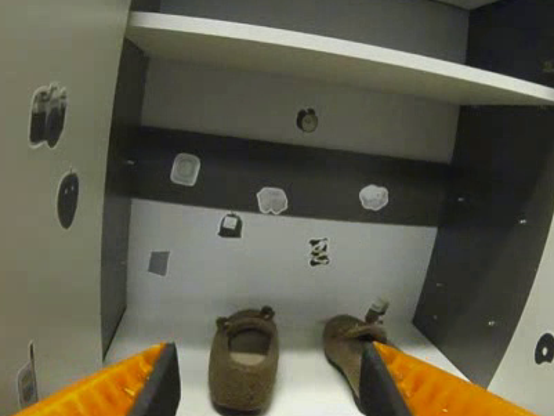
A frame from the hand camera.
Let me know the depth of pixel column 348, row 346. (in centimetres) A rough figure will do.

55 centimetres

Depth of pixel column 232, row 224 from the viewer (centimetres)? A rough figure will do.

66 centimetres

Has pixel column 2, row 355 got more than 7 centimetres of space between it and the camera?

Yes

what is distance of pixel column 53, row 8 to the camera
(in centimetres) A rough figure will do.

17 centimetres

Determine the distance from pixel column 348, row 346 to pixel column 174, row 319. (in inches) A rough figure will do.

11 inches

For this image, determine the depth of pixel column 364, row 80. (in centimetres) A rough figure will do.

53 centimetres

